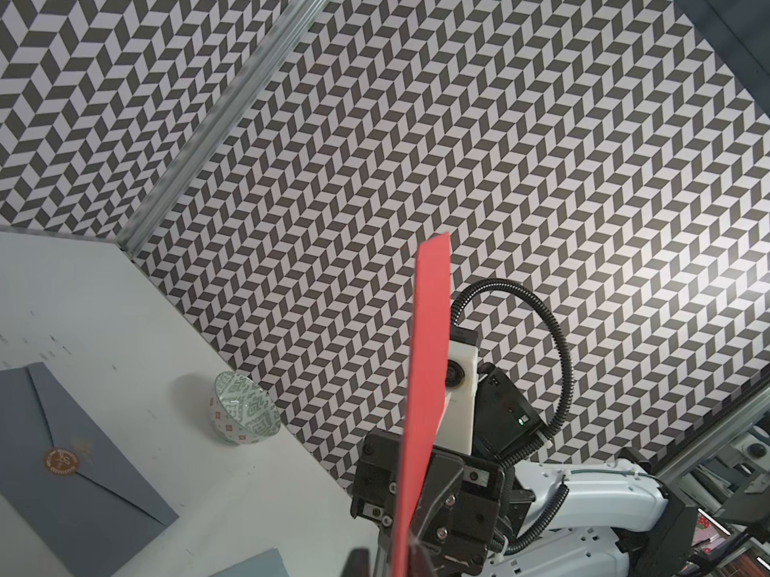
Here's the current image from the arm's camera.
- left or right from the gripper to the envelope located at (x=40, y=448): left
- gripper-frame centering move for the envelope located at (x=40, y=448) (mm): 316 left, 172 down
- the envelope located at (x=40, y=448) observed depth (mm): 373
